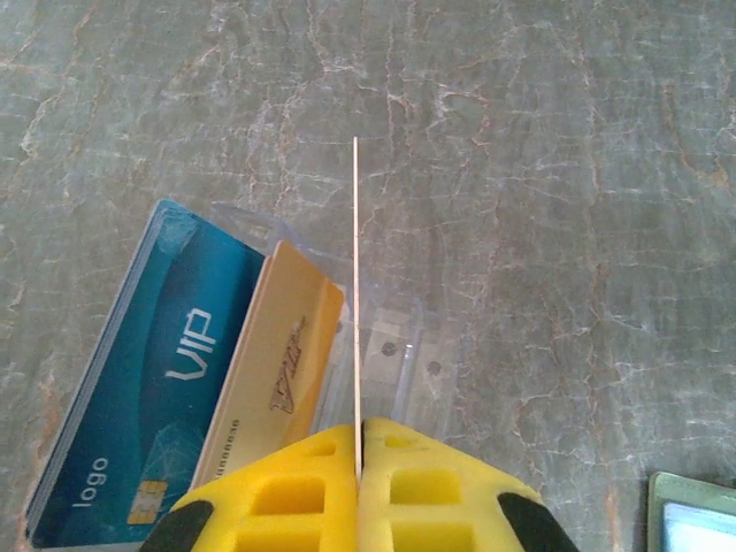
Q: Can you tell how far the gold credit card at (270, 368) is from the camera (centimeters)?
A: 13.9 cm
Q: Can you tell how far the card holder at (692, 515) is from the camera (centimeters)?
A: 20.0 cm
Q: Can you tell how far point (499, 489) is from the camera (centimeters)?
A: 6.4 cm
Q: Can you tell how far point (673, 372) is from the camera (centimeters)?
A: 22.4 cm
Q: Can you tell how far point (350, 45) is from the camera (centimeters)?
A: 28.5 cm
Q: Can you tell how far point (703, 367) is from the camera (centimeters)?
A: 22.5 cm
